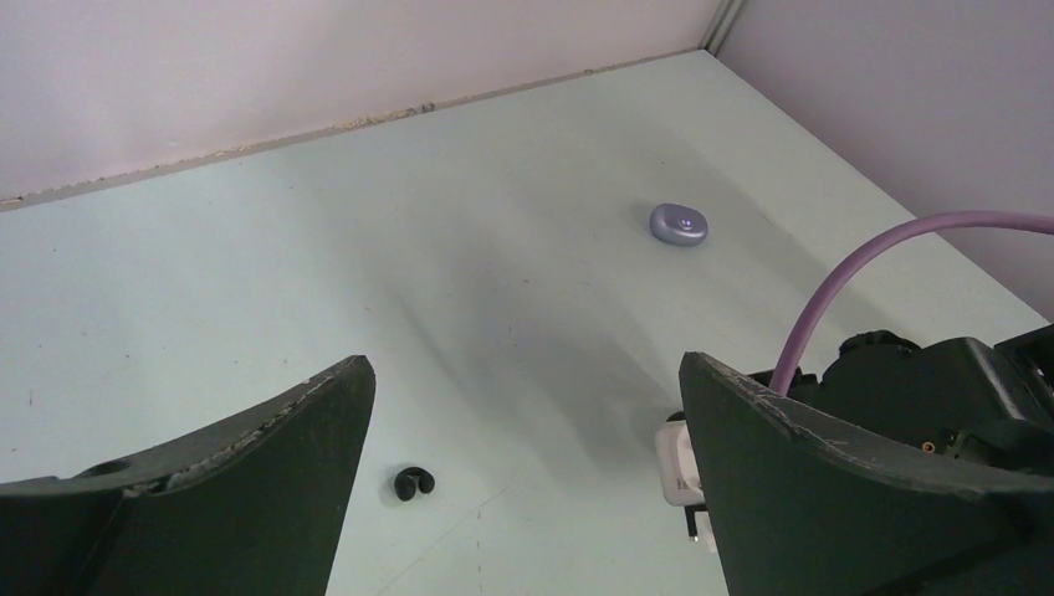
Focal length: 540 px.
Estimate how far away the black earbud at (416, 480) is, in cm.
35.1
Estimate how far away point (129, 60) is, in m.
0.42
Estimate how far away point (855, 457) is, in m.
0.08
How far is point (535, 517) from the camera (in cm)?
37.9
